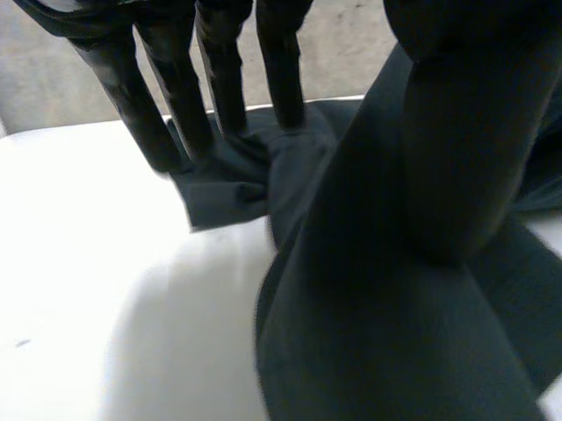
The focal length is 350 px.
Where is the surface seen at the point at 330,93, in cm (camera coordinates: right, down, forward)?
(10.3, -25.3, 72.5)

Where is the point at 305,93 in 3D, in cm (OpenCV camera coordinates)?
(4.9, -25.0, 71.7)

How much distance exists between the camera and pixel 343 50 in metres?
0.69

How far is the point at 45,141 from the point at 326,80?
0.53 metres

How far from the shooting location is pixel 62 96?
2.140 ft

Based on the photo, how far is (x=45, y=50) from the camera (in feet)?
2.02

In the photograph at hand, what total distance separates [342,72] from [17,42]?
0.60 m

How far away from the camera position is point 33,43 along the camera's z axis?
23.90 inches

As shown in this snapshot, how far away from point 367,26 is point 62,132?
61.5 cm

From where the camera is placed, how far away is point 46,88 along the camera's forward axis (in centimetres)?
64.2

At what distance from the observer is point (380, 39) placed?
2.268 ft

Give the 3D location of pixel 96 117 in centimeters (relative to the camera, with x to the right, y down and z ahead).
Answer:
(-36.7, -19.1, 67.6)

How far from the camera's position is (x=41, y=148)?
1.790ft

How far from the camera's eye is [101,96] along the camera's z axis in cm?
66.1

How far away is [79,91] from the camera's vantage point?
652 millimetres
